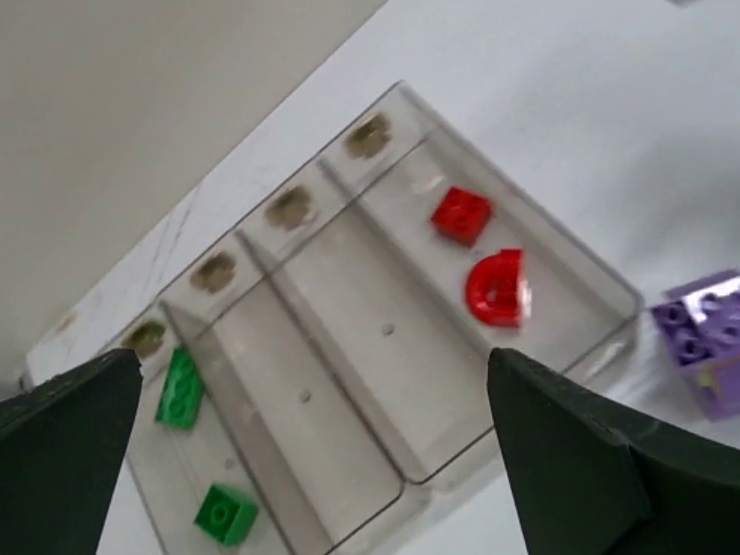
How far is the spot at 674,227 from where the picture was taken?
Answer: That's 37.7 cm.
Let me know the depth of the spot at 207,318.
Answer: Around 47.5 cm.
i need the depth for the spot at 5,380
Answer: I'd say 56.5 cm.
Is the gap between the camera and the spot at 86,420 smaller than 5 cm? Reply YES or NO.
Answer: NO
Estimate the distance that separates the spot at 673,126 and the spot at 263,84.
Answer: Around 32.7 cm, point to point.
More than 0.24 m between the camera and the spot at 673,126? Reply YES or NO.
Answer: YES
